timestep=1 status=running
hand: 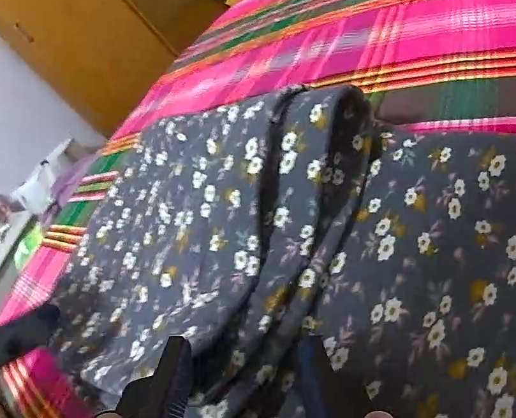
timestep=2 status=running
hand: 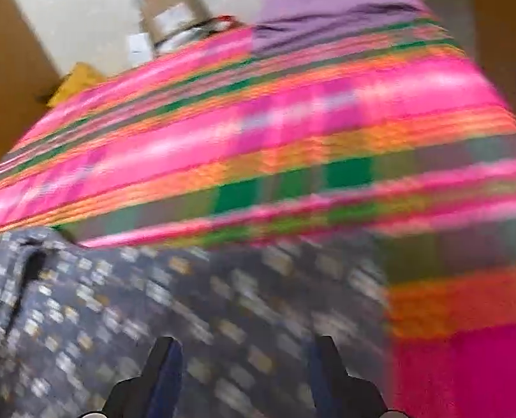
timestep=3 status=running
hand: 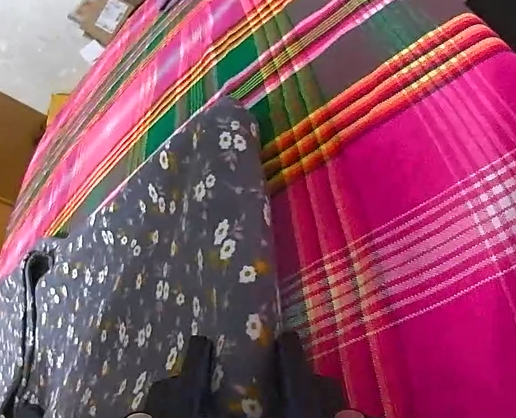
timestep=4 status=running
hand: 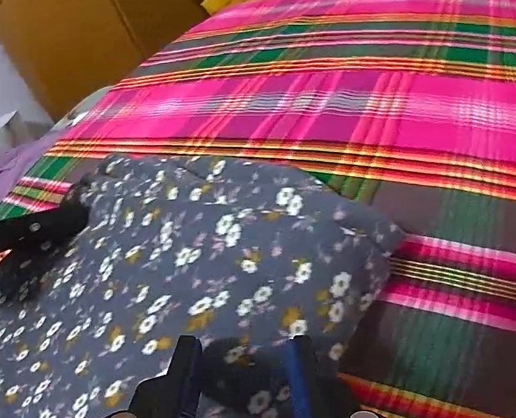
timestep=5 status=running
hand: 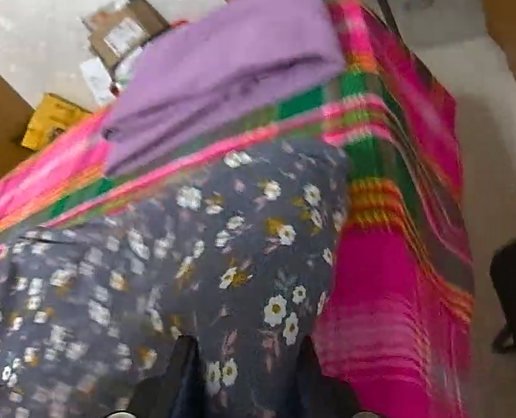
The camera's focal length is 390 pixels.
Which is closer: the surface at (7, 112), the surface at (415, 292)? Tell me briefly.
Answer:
Looks like the surface at (415, 292).
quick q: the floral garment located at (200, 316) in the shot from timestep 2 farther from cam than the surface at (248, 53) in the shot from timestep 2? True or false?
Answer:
false
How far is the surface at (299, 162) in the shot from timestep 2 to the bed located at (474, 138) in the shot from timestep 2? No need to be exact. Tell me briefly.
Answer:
Roughly 127 millimetres in a straight line.
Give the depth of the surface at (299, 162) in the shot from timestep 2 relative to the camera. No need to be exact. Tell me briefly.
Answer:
About 283 millimetres.
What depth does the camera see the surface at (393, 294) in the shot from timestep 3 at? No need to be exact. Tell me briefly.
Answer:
The surface at (393, 294) in the shot from timestep 3 sits about 114 millimetres away.
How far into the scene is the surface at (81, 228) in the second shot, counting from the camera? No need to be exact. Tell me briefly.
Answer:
It's 333 millimetres away.
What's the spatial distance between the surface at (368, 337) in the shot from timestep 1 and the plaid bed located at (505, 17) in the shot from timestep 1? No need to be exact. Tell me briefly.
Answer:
Around 236 millimetres, point to point.
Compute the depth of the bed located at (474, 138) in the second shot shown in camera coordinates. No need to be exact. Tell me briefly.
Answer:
The depth is 236 millimetres.
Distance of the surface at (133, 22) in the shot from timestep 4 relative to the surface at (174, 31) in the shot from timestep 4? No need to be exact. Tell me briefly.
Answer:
It's about 197 millimetres.
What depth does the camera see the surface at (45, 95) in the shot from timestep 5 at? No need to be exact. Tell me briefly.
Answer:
It's 1383 millimetres away.
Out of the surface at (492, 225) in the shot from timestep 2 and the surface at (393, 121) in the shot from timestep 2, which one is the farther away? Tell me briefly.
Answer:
The surface at (393, 121) in the shot from timestep 2 is the farther one.
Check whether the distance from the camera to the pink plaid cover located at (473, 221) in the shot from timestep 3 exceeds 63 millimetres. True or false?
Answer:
true
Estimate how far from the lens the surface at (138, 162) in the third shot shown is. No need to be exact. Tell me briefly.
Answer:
299 millimetres.
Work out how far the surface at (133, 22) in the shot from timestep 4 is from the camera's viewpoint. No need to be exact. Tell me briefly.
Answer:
Depth: 1127 millimetres.
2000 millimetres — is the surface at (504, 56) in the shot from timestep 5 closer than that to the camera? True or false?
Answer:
true
